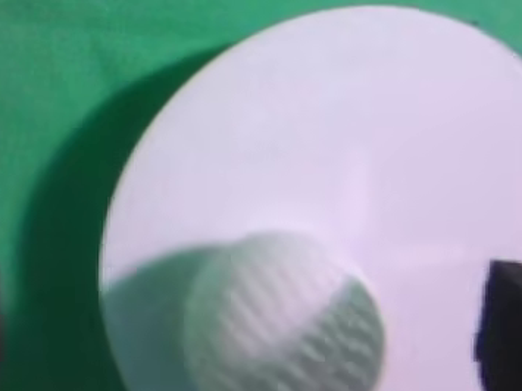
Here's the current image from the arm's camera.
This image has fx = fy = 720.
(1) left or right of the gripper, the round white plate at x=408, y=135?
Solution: right
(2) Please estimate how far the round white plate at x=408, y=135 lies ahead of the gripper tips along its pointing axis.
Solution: around 56mm
